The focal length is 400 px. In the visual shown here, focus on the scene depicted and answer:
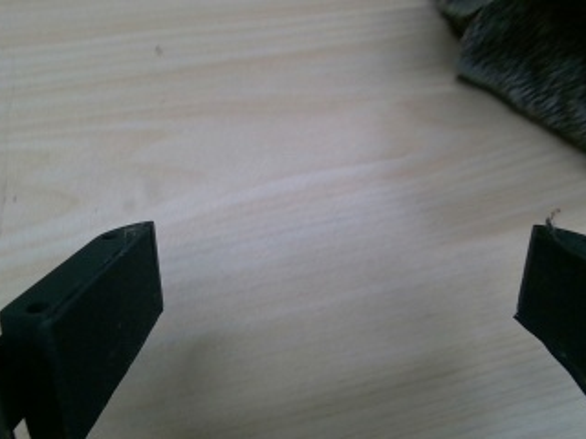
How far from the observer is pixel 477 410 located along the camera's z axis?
101mm

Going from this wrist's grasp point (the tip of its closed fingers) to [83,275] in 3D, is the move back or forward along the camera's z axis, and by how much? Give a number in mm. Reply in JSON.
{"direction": "back", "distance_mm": 44}

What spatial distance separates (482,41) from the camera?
0.458ft

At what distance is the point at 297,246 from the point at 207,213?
0.101 feet

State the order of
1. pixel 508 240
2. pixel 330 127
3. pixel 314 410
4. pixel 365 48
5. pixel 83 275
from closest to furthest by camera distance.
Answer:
1. pixel 83 275
2. pixel 314 410
3. pixel 508 240
4. pixel 330 127
5. pixel 365 48

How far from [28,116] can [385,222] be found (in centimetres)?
13.3

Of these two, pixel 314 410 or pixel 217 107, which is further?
pixel 217 107

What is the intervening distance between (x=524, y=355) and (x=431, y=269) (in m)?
0.034

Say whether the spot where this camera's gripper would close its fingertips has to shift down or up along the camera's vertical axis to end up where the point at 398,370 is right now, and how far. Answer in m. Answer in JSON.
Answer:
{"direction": "down", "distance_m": 0.034}

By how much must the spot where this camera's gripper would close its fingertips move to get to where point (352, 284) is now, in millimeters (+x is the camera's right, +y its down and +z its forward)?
(4, 13, 5)

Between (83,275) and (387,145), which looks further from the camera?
(387,145)

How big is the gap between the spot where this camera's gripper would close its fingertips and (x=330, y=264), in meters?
0.011

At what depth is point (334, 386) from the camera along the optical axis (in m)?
0.104

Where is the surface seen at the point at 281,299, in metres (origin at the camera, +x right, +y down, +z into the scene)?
(-0.003, 0.023, 0.115)

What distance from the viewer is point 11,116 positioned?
0.145m

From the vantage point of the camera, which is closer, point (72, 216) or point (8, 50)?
point (72, 216)

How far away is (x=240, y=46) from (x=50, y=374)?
5.64 inches

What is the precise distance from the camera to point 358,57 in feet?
0.539

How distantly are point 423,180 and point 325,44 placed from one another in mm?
75

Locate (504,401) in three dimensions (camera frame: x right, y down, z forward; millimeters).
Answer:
(56, 48, 102)

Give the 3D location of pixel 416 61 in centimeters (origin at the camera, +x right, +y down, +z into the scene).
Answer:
(5.2, -6.6, 16.4)

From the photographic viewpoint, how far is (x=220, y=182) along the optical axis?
133mm

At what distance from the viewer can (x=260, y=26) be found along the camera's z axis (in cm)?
17.2

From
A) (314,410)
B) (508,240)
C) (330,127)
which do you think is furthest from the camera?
(330,127)

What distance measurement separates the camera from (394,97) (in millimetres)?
154

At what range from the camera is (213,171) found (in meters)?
0.135

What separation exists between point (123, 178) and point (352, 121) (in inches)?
3.27
